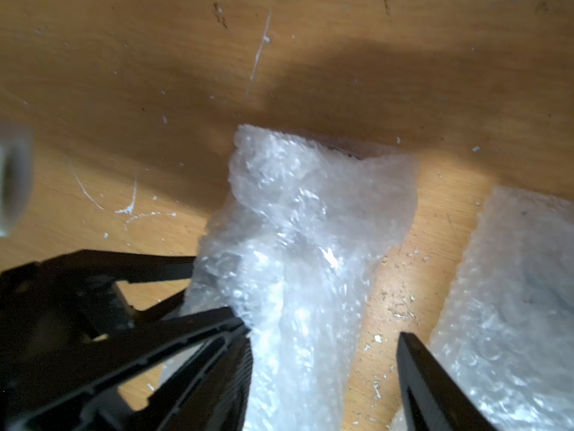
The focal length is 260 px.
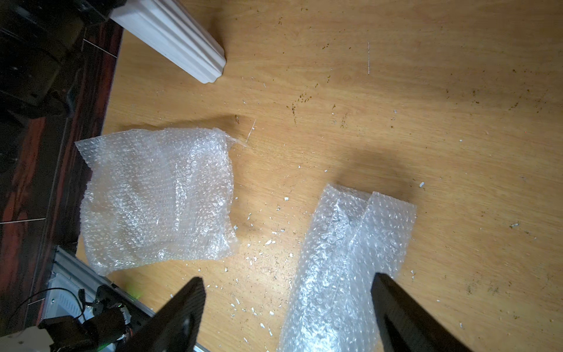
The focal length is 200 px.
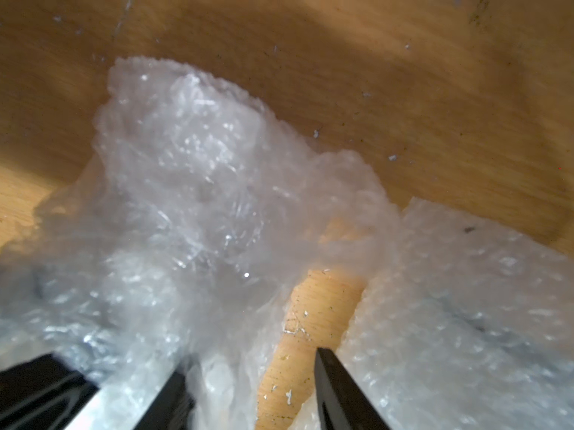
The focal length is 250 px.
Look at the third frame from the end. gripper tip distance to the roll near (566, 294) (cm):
8.8
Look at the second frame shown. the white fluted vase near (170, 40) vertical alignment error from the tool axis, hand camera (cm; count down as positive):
-12.6
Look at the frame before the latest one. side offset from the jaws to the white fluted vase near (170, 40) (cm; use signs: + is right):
-17.8
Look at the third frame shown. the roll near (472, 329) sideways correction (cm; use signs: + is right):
7.7
